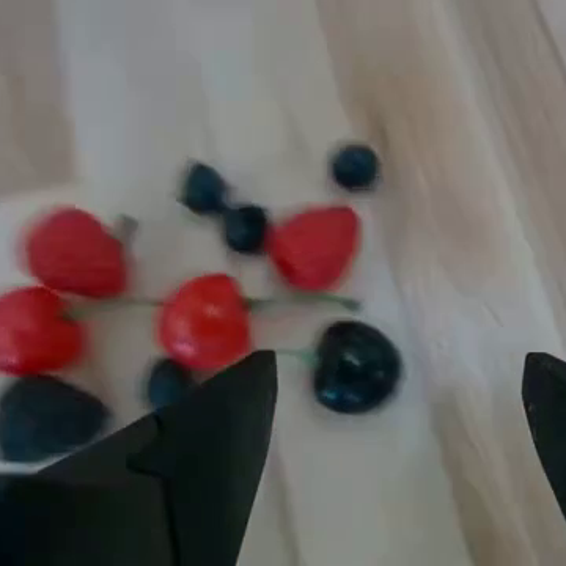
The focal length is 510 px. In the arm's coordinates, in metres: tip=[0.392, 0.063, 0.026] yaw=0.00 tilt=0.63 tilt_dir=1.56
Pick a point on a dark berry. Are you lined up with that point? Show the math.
Dark berry: pixel (356, 367)
Going straight down, the gripper lands at: (395, 379)
Error right in the image: about -0.010 m
Error up in the image: about 0.003 m
Image right, in the arm's axes = (cos(yaw), sin(yaw)) = (cos(0.00), sin(0.00)) = (1.000, 0.000)
Image up, in the arm's axes = (-sin(yaw), cos(yaw)) = (0.000, 1.000)
Move = error right * image right + error up * image up = -0.010 * (1.000, 0.000) + 0.003 * (0.000, 1.000) = (-0.010, 0.003) m
New position = tip + move = (0.392, 0.063) + (-0.010, 0.003) = (0.382, 0.066) m
Length of the move = sqrt((-0.010)^2 + 0.003^2) = 0.010 m
Lined up (within 0.02 m)? 0.010 < 0.02, so yes
